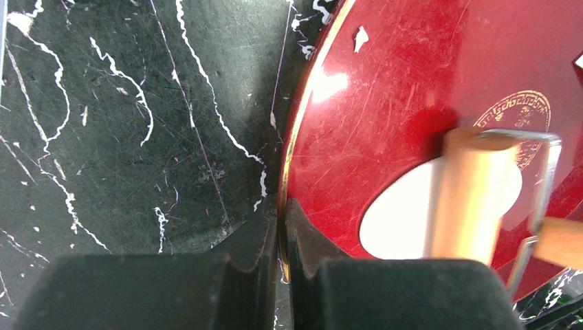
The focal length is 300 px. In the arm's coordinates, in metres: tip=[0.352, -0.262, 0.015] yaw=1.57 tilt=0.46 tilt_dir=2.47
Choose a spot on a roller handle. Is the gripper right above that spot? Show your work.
Roller handle: pixel (564, 243)
Going straight down, the gripper lands at: (281, 202)
Gap right in the picture ≈ 0.128 m
Gap up in the picture ≈ -0.014 m
Picture right, in the arm's axes = (cos(yaw), sin(yaw)) = (cos(1.57), sin(1.57)) = (0.001, 1.000)
Picture up, in the arm's axes = (-sin(yaw), cos(yaw)) = (-1.000, 0.001)
Move = gap right × picture right + gap up × picture up = 0.128 × (0.001, 1.000) + (-0.014) × (-1.000, 0.001) = (0.014, 0.128) m
Target = tip + move = (0.352, -0.262) + (0.014, 0.128) = (0.366, -0.134) m
Length of the move = √(0.014² + 0.128²) = 0.129 m
Lined up (within 0.02 m)? 0.129 ≥ 0.02, so no
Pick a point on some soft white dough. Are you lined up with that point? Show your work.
Soft white dough: pixel (395, 228)
Going straight down, the gripper lands at: (281, 202)
Gap right in the picture ≈ 0.071 m
Gap up in the picture ≈ -0.033 m
Picture right, in the arm's axes = (cos(yaw), sin(yaw)) = (cos(1.57), sin(1.57)) = (0.001, 1.000)
Picture up, in the arm's axes = (-sin(yaw), cos(yaw)) = (-1.000, 0.001)
Move = gap right × picture right + gap up × picture up = 0.071 × (0.001, 1.000) + (-0.033) × (-1.000, 0.001) = (0.033, 0.071) m
Target = tip + move = (0.352, -0.262) + (0.033, 0.071) = (0.385, -0.191) m
Length of the move = √(0.033² + 0.071²) = 0.078 m
Lined up (within 0.02 m)? 0.078 ≥ 0.02, so no
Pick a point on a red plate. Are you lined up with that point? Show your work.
Red plate: pixel (462, 63)
Going straight down, the gripper lands at: (281, 202)
Gap right in the picture ≈ 0.089 m
Gap up in the picture ≈ 0.063 m
Picture right, in the arm's axes = (cos(yaw), sin(yaw)) = (cos(1.57), sin(1.57)) = (0.001, 1.000)
Picture up, in the arm's axes = (-sin(yaw), cos(yaw)) = (-1.000, 0.001)
Move = gap right × picture right + gap up × picture up = 0.089 × (0.001, 1.000) + 0.063 × (-1.000, 0.001) = (-0.063, 0.089) m
Target = tip + move = (0.352, -0.262) + (-0.063, 0.089) = (0.289, -0.173) m
Length of the move = √((-0.063)² + 0.089²) = 0.109 m
Lined up (within 0.02 m)? 0.109 ≥ 0.02, so no
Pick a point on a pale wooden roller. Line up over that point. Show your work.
Pale wooden roller: pixel (478, 156)
Going straight down, the gripper lands at: (281, 202)
Gap right in the picture ≈ 0.089 m
Gap up in the picture ≈ 0.025 m
Picture right, in the arm's axes = (cos(yaw), sin(yaw)) = (cos(1.57), sin(1.57)) = (0.001, 1.000)
Picture up, in the arm's axes = (-sin(yaw), cos(yaw)) = (-1.000, 0.001)
Move = gap right × picture right + gap up × picture up = 0.089 × (0.001, 1.000) + 0.025 × (-1.000, 0.001) = (-0.025, 0.089) m
Target = tip + move = (0.352, -0.262) + (-0.025, 0.089) = (0.327, -0.173) m
Length of the move = √((-0.025)² + 0.089²) = 0.092 m
Lined up already (within 0.02 m)? 0.092 ≥ 0.02, so no
